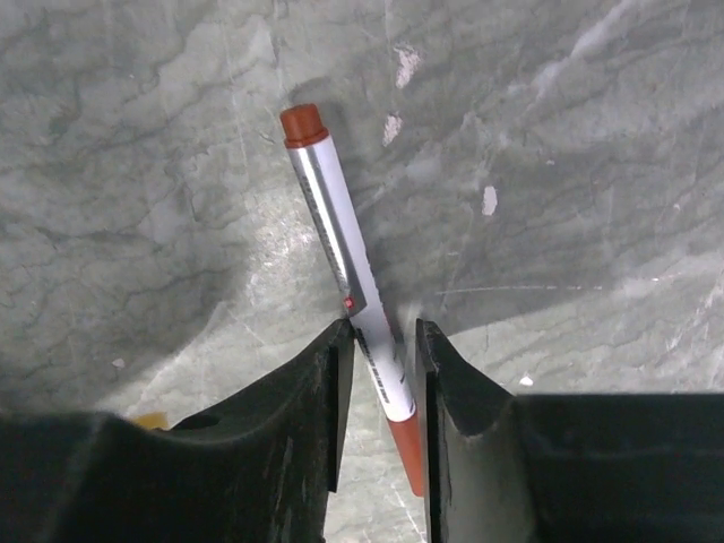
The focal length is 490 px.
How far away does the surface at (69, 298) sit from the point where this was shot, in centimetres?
about 15.5 cm

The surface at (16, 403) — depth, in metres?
about 0.182 m

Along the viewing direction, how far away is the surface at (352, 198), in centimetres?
about 13.0 cm

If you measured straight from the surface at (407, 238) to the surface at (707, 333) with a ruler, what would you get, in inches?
about 3.9 in

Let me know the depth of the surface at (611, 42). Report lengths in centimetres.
about 10.4 cm

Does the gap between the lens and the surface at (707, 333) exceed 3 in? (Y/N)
Y

